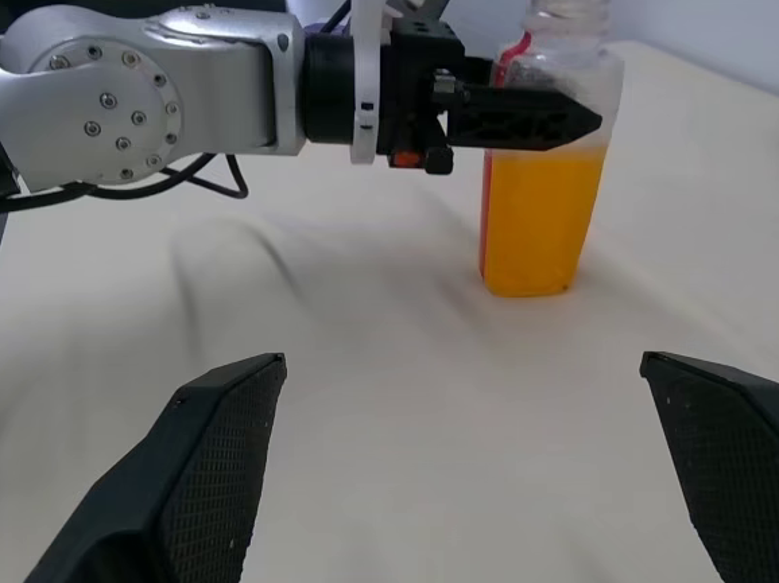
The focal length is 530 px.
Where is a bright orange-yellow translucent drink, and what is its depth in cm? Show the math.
Pixel: (539, 194)
Endpoints: (482, 218), (589, 223)
Size in pixels = √((589 − 482)² + (223 − 218)²) = 107 px
True size ≈ 5.9 cm
Distance = focal length × true size / size in pixels = 530 × 5.9 / 107 = 29.2 cm
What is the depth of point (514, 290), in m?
0.32
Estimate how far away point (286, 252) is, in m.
0.35
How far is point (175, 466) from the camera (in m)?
0.06
